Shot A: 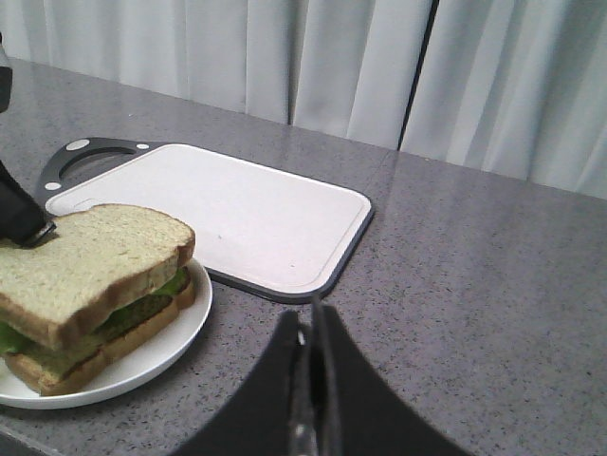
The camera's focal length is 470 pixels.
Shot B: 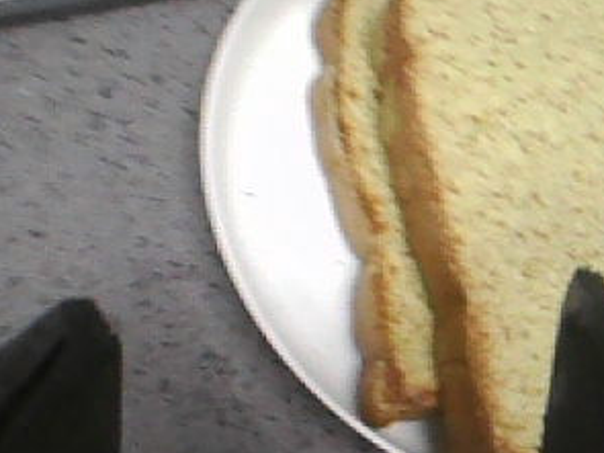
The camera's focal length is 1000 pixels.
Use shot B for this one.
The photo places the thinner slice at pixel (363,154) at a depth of 25.9 centimeters.
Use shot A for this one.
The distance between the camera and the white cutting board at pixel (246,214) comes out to 51.8 centimeters.
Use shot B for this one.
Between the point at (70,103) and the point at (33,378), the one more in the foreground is the point at (33,378).
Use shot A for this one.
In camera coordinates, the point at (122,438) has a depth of 27.6 centimeters.
